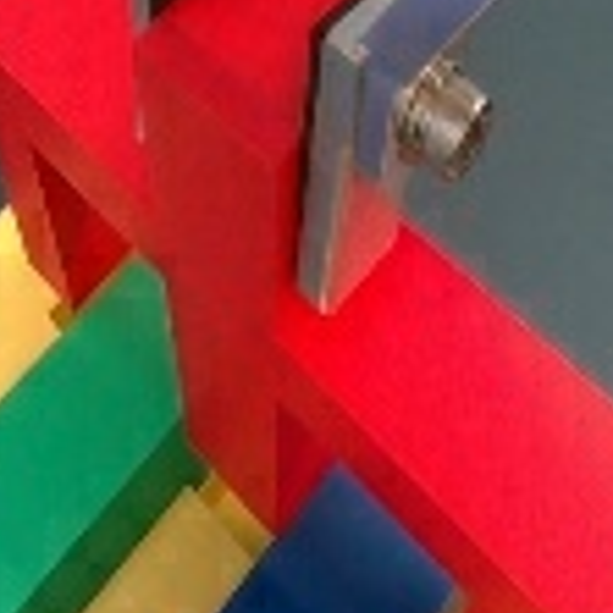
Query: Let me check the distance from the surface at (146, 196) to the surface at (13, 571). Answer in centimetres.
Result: 8.1 centimetres
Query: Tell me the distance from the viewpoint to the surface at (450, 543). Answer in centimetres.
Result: 14.3 centimetres
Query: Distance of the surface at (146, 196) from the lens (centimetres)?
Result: 16.4 centimetres
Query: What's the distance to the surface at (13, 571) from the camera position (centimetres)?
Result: 19.7 centimetres
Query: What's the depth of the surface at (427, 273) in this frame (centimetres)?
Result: 15.7 centimetres
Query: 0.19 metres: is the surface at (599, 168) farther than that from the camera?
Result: yes
